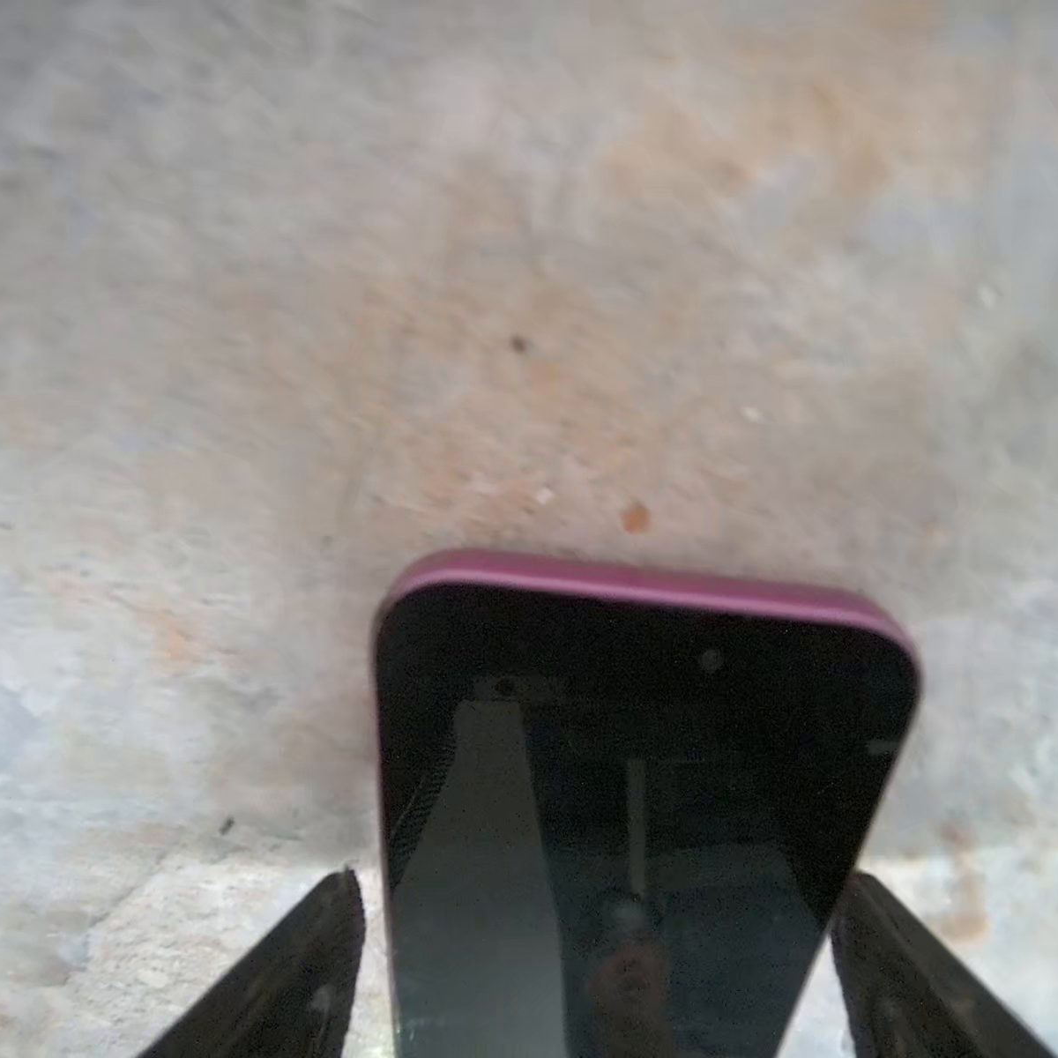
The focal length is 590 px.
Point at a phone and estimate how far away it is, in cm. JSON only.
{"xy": [643, 736], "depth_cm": 8.5}
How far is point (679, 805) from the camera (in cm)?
9.0
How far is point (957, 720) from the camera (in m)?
0.092
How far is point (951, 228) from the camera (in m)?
0.066
